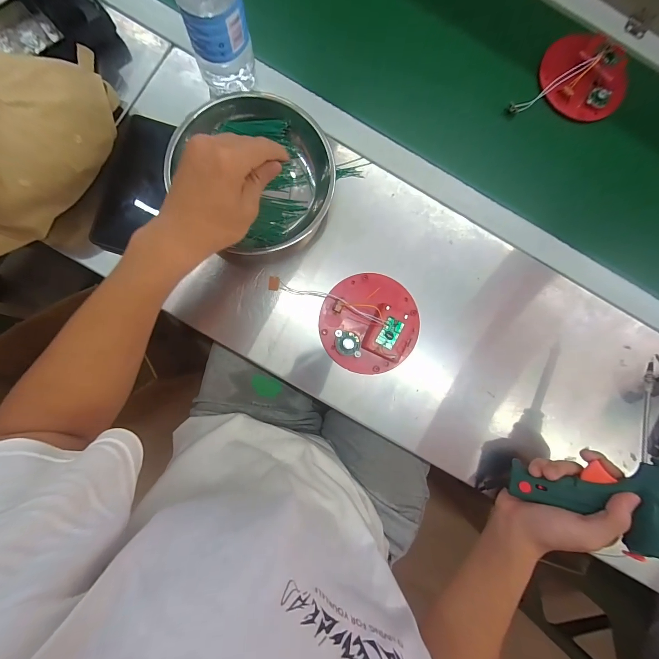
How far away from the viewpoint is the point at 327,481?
1.338 ft

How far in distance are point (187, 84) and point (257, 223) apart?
20.6 cm

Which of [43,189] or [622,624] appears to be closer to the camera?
[43,189]

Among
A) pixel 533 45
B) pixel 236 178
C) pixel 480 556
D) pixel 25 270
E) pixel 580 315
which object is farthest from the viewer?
pixel 25 270

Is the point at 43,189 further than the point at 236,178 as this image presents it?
Yes

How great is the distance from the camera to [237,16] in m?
0.314

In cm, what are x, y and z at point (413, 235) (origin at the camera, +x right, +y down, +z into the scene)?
(11.1, -12.4, 40.9)

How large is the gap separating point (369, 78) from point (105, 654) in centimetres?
83.4

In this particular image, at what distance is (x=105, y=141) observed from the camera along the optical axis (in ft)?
1.141

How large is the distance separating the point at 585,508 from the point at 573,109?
494mm

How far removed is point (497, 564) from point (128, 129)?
0.670 m

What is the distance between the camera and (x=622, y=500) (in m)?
0.301

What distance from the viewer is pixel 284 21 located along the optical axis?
572 mm

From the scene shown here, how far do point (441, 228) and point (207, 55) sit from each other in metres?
0.330

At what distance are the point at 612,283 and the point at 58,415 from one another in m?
0.682

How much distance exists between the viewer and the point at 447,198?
1.336 feet

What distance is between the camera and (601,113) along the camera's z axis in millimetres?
423

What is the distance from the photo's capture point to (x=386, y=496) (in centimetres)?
47.7

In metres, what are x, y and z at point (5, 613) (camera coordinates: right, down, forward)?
(-0.135, 0.118, 0.129)

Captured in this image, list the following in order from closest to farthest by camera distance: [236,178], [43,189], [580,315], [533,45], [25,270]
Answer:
1. [236,178]
2. [43,189]
3. [580,315]
4. [533,45]
5. [25,270]

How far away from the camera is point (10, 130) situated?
0.936 ft

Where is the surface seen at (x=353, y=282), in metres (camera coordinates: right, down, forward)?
(0.030, -0.059, 0.389)

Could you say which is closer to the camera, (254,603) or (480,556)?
(254,603)
